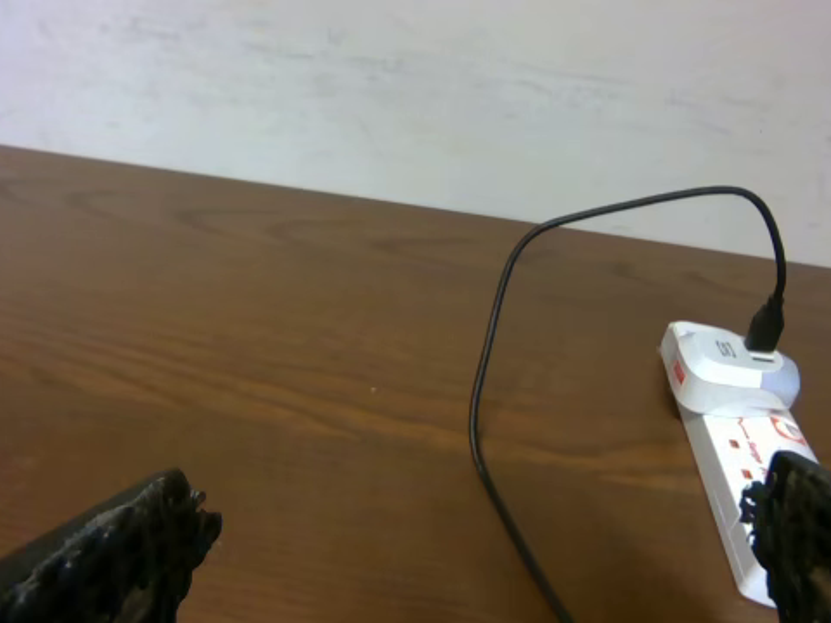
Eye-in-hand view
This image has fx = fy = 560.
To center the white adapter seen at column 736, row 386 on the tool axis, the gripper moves 15.9 cm right and 10.7 cm down.
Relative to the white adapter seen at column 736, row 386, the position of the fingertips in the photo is lower.
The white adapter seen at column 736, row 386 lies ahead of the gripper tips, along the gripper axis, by 21.0 cm.
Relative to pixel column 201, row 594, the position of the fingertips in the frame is higher.
